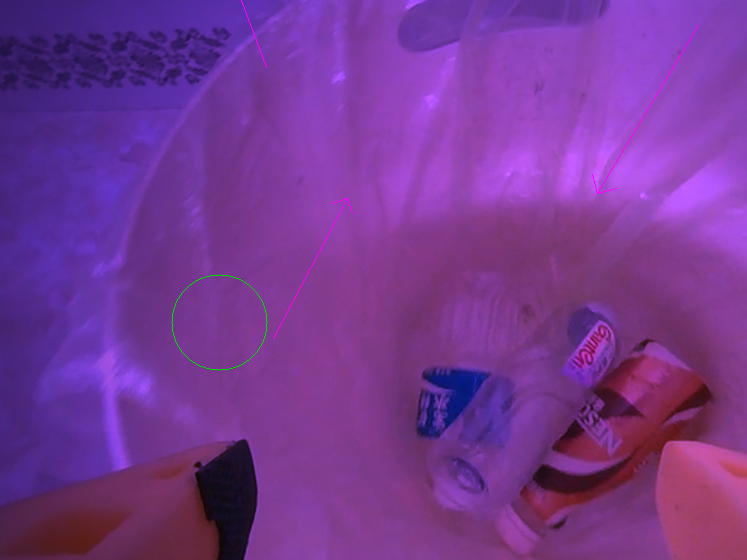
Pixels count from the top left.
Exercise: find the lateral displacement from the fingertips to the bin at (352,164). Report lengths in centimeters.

left: 4.7

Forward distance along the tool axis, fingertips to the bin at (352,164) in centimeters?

19.5

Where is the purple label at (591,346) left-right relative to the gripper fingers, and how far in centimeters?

right: 9.6

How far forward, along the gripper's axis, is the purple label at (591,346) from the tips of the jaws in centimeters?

25.6

